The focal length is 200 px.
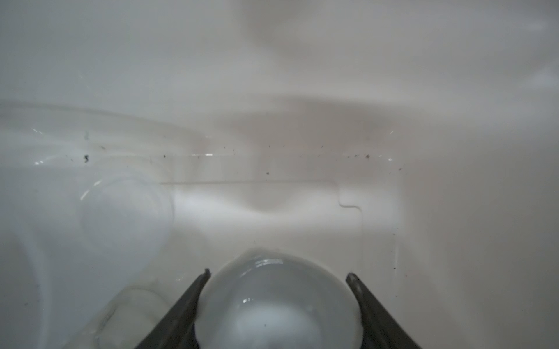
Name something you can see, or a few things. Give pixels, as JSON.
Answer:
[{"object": "round glass vessel", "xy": [121, 217]}, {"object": "white domed dish", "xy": [277, 304]}]

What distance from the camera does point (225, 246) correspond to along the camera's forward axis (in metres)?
0.151

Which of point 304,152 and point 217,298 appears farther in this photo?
point 304,152

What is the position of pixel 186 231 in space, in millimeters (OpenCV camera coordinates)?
(-70, 41, 149)

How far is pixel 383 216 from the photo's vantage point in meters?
0.162

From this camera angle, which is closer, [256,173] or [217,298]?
[217,298]

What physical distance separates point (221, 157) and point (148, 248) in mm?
84

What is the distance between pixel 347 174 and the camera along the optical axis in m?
0.159

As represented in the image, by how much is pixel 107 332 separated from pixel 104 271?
4.3cm

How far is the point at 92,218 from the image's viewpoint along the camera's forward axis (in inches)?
5.63

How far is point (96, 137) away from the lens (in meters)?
0.142

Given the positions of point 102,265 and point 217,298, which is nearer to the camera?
point 217,298

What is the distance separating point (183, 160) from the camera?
14.8 cm

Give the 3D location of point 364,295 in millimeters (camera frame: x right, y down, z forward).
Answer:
(33, 44, 76)

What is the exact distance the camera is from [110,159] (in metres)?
0.143

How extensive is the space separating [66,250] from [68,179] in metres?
0.049

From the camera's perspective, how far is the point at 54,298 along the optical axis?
142 millimetres

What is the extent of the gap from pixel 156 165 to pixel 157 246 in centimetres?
5.7
